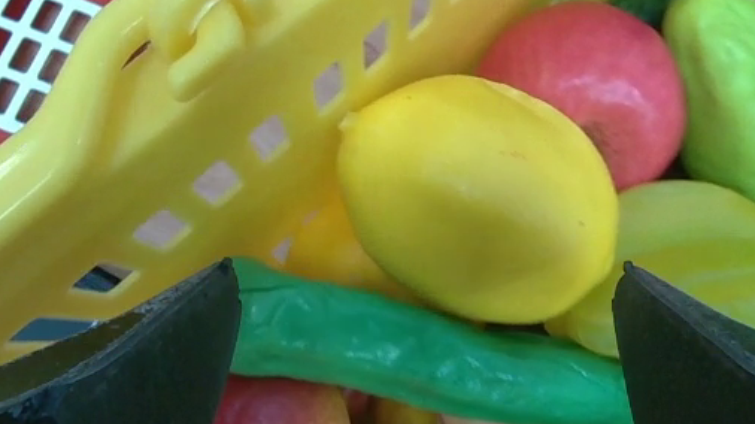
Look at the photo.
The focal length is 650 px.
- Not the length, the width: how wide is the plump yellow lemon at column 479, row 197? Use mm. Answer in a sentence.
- To fit around the plump yellow lemon at column 479, row 197, the fingers should spread 69 millimetres.
